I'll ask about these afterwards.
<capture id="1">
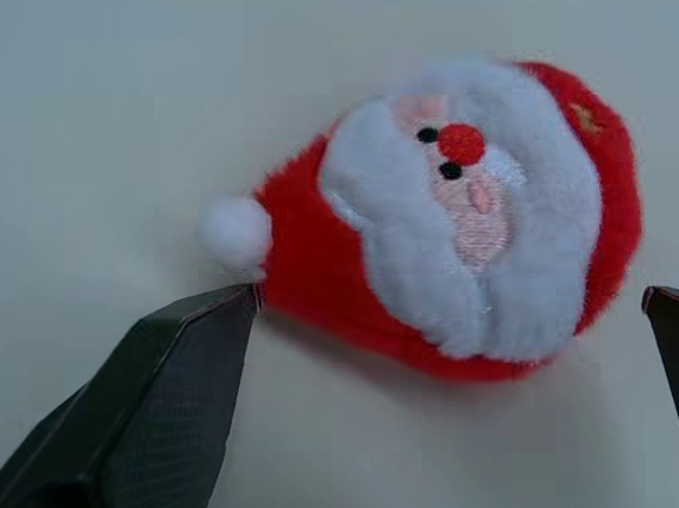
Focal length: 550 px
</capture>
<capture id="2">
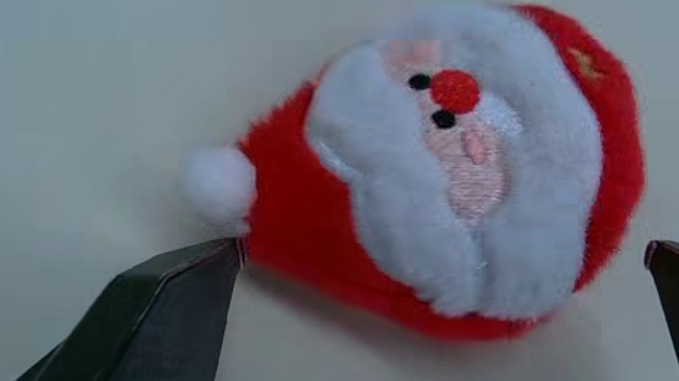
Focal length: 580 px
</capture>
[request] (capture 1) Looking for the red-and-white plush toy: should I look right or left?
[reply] Right
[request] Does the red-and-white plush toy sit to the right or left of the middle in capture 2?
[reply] Right
